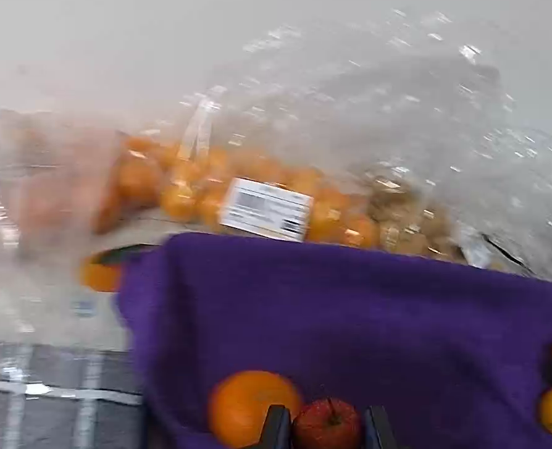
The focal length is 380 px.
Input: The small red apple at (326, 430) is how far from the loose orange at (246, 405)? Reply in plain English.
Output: Roughly 5.8 cm.
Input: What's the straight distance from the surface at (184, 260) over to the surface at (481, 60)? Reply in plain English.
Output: Just about 33.2 cm.
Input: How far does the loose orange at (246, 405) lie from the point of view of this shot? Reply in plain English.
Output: 14.5 cm or so.
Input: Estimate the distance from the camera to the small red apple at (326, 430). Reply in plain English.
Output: About 9.7 cm from the camera.
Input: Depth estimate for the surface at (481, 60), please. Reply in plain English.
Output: Roughly 31.7 cm from the viewpoint.
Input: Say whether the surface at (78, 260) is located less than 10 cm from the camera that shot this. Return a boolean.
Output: false
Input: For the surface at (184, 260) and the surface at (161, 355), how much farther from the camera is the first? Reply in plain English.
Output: 4.8 cm behind.
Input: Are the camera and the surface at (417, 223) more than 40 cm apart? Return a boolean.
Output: false
